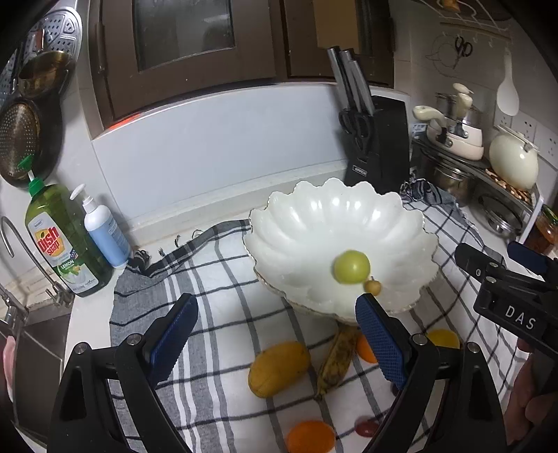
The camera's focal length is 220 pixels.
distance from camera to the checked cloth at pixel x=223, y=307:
286 mm
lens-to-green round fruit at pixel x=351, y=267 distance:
274 mm
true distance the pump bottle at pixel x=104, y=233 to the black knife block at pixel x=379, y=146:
536 mm
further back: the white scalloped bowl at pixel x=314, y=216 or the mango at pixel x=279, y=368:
the white scalloped bowl
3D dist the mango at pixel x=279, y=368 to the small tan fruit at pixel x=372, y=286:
163 mm
